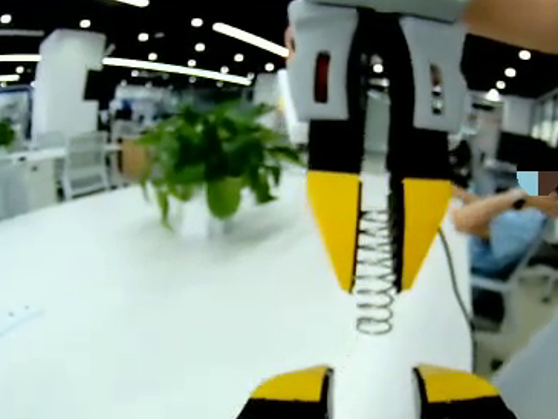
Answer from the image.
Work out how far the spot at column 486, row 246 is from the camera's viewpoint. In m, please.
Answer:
0.840m.
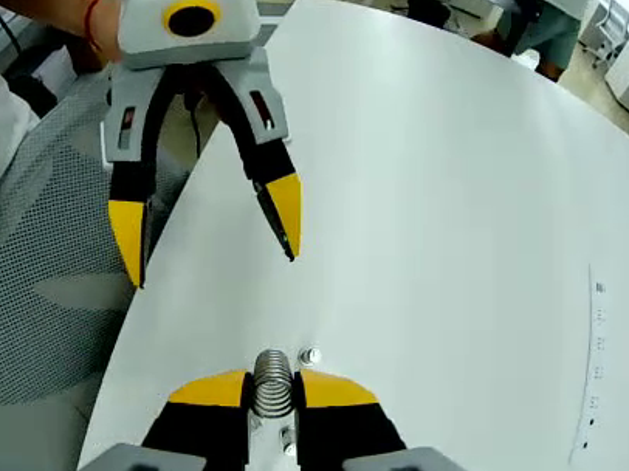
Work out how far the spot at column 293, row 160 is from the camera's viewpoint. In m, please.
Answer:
0.368m.
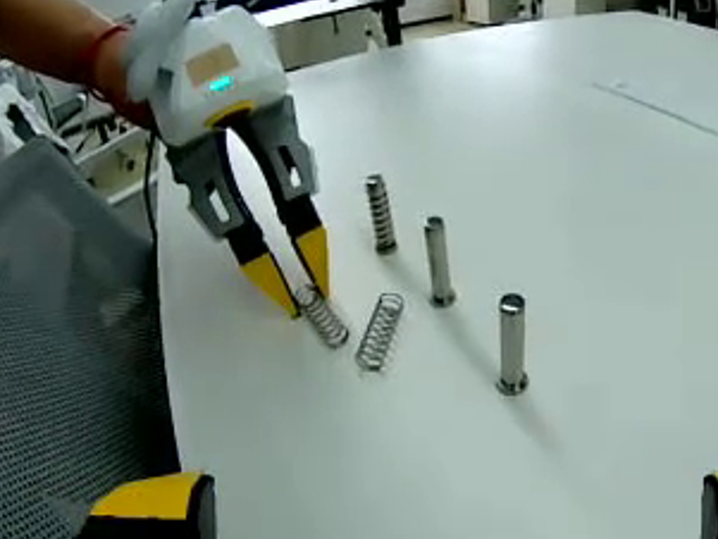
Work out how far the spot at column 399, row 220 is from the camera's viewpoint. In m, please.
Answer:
0.398m.
